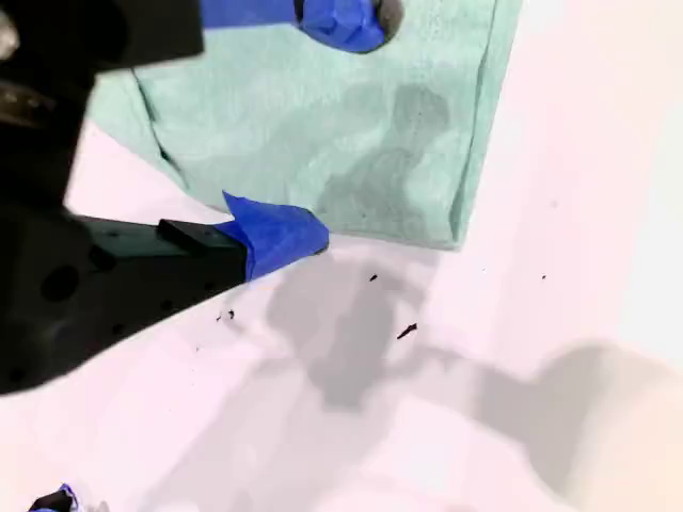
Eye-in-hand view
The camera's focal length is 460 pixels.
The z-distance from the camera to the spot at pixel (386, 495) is 0.132m.
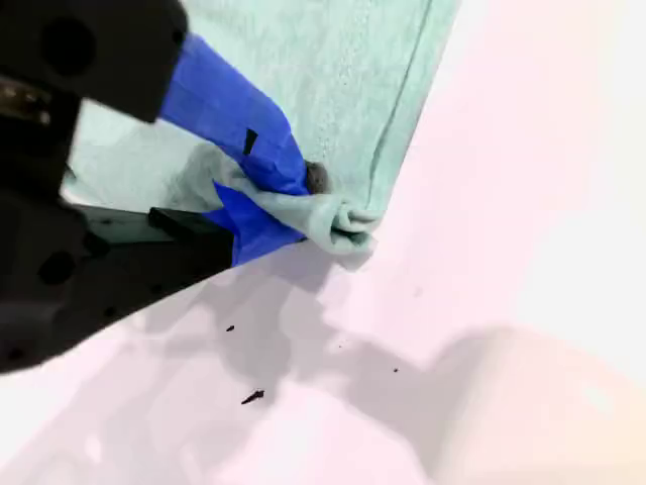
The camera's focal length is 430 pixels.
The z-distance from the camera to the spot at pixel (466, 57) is 0.090m.
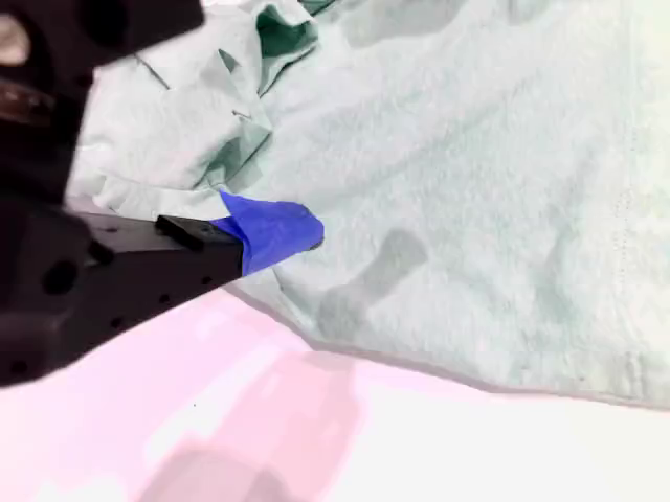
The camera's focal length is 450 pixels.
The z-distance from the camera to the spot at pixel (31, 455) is 0.158m.
